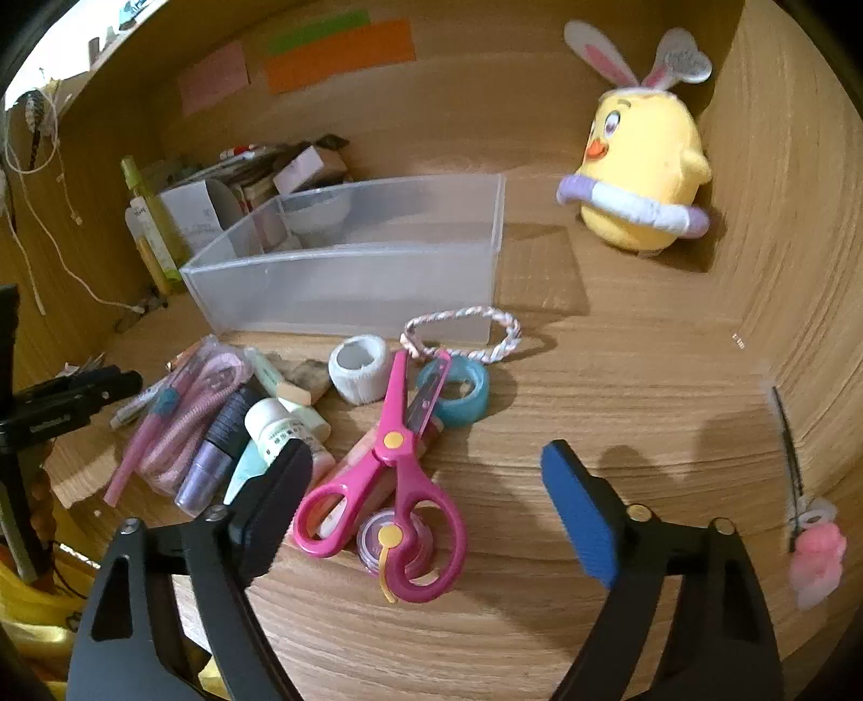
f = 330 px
<question>More than 0.07 meters wide: is that true of the white tape roll near (358, 372)? Answer yes or no.</question>
<answer>No.</answer>
<question>Which of the purple tube near (216, 453) and the yellow chick plush near (642, 172) is at the greater distance from the camera?</question>
<answer>The yellow chick plush.</answer>
<question>Using depth, how far is the white tape roll near (358, 372) from the white bottle near (281, 426)? No need to be exact.</question>
<answer>Roughly 0.05 meters.</answer>
<question>Which is nearer to us in this shot, the small pink jar near (368, 544) or the white tape roll near (358, 372)?</question>
<answer>The small pink jar.</answer>
